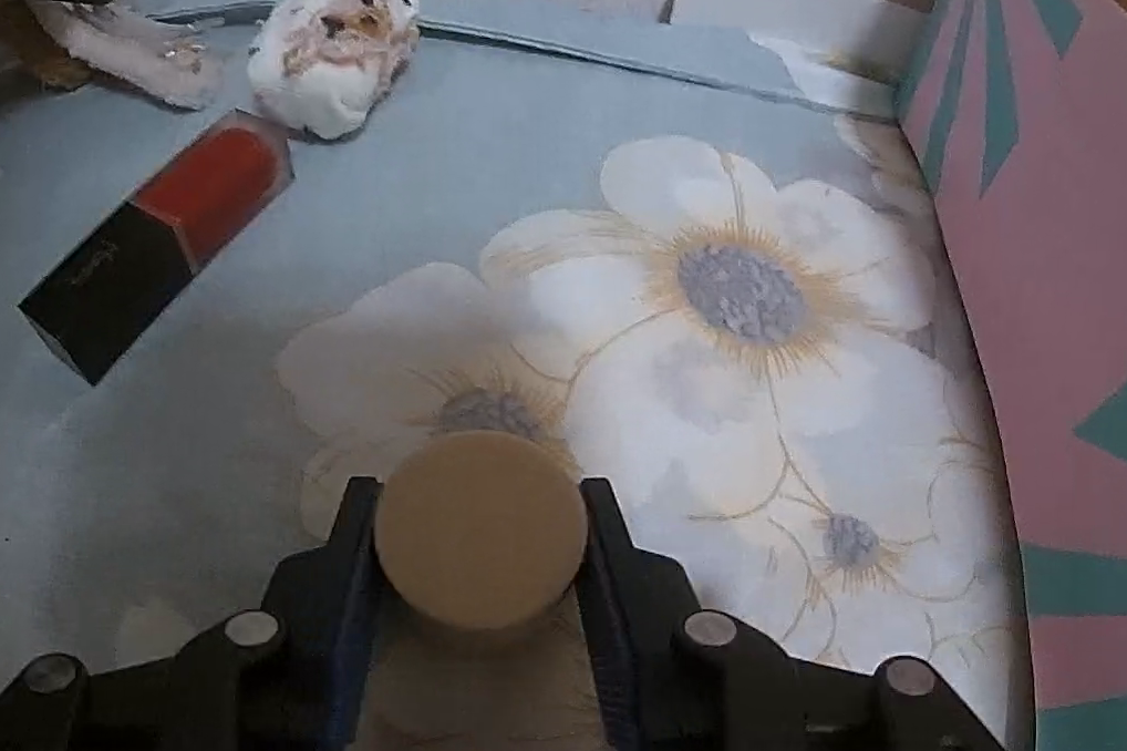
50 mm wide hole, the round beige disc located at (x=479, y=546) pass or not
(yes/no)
yes

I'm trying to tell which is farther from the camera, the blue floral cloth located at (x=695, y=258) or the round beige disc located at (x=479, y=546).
blue floral cloth

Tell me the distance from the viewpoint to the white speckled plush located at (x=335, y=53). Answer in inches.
6.8

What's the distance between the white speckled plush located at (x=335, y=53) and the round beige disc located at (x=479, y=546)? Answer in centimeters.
13.6

